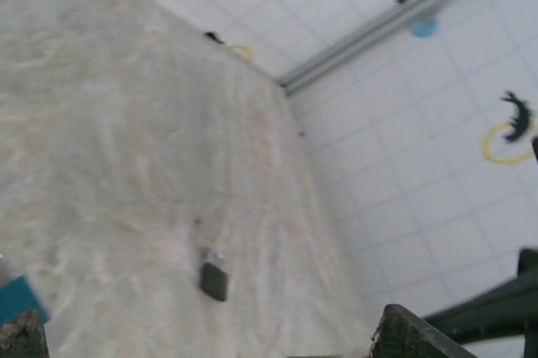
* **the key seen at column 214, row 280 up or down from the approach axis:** down
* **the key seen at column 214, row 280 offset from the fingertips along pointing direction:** 28.2 centimetres
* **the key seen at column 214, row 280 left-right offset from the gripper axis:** 0.7 centimetres right
